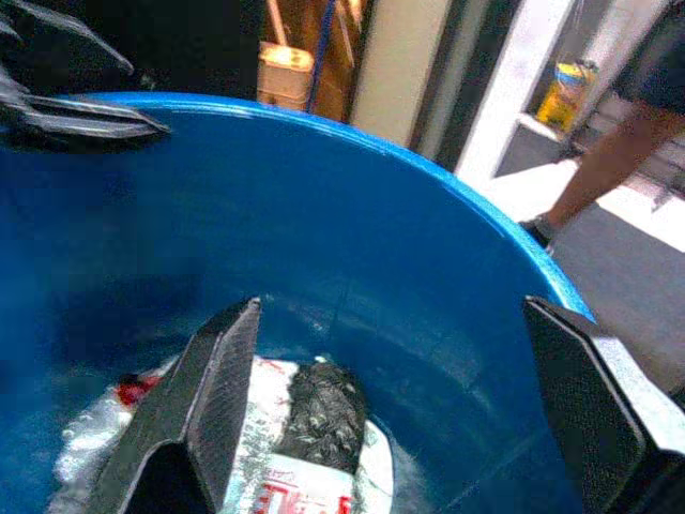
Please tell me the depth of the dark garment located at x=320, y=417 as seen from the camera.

30.9 cm

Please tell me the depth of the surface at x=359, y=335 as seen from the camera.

33.1 cm

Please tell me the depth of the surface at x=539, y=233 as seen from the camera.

114.1 cm

